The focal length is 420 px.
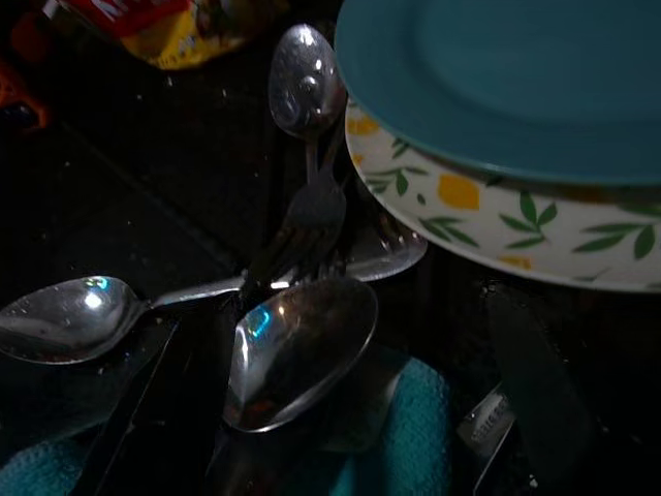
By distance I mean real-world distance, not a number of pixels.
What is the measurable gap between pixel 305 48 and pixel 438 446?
0.626 feet

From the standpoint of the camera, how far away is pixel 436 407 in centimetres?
11.2

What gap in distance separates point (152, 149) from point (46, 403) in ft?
0.499

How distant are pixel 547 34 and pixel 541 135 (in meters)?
0.058

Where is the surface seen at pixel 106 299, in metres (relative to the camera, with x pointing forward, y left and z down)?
(0.186, 0.100, 0.026)

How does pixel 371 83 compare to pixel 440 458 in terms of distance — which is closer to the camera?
pixel 440 458

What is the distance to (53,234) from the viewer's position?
0.240 m

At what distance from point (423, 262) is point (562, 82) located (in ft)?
0.272

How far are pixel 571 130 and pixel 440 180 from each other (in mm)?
46

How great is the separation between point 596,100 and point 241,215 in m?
0.149

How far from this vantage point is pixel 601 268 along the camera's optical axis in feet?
0.348

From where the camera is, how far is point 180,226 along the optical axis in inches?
8.17

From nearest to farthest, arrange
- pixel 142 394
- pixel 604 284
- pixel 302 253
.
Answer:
pixel 142 394 → pixel 604 284 → pixel 302 253

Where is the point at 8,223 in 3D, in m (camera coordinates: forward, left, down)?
(0.262, 0.202, -0.011)

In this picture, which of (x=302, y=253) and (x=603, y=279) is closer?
(x=603, y=279)

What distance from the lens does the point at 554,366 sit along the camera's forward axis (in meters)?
0.075

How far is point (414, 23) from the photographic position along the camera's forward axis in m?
0.196

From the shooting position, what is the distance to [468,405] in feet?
0.388

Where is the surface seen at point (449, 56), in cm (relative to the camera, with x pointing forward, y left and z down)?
(18.2, -5.2, -8.1)

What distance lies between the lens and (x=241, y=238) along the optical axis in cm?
19.0

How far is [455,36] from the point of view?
0.187m

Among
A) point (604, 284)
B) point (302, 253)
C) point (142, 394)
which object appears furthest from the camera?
point (302, 253)
